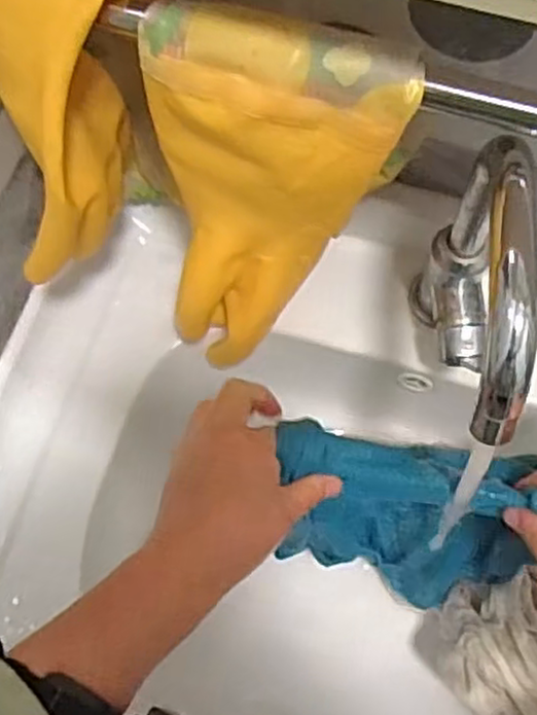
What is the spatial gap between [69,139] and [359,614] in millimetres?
448

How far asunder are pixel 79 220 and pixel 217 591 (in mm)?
239

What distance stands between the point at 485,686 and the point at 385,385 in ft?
0.851

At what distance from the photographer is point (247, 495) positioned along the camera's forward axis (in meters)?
0.418

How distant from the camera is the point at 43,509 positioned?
569 mm

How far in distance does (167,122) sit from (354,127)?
106mm

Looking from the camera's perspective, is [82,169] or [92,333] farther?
[92,333]

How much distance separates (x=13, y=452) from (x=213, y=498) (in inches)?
9.13

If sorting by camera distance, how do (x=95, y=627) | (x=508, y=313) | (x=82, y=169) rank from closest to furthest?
(x=508, y=313) < (x=95, y=627) < (x=82, y=169)

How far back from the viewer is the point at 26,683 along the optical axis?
1.127ft

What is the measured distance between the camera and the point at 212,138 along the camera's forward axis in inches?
15.69

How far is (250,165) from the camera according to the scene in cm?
40.8

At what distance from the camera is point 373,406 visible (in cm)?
66.5

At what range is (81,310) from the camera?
61.2cm

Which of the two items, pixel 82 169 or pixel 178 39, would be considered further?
pixel 82 169

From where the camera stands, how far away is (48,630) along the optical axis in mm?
381

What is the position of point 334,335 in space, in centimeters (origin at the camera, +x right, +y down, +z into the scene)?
(5.5, -1.7, 60.0)

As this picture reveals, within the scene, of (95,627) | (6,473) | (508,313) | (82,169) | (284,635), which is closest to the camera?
(508,313)

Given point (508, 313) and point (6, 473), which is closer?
point (508, 313)

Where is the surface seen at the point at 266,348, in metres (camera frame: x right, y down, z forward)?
(-0.001, -0.007, 0.636)

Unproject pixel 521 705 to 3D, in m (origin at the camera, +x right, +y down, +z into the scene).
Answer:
(0.174, 0.240, 0.485)

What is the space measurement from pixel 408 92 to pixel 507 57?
0.446 feet

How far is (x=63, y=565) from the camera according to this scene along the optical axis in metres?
0.557
